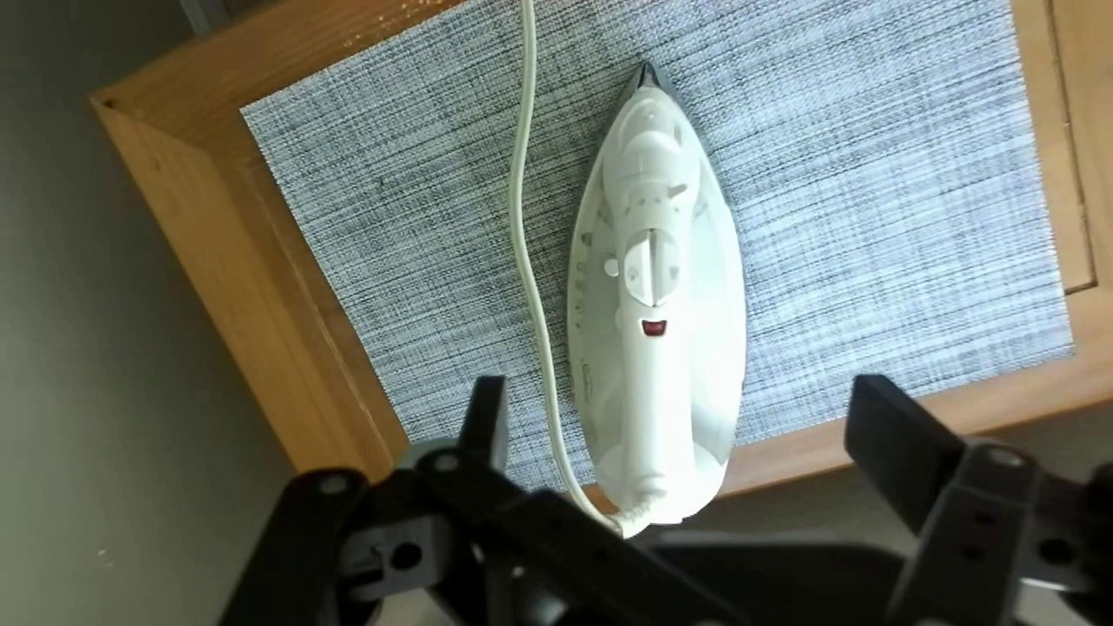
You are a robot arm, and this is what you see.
What is the real-world size of the white iron at (655, 266) at its longest? Answer: 252 mm.
How wide does the hand have to open to take the white iron at (655, 266)? Answer: 107 mm.
How far off is the white iron at (655, 266) from whoever took this picture? Answer: 292 mm.
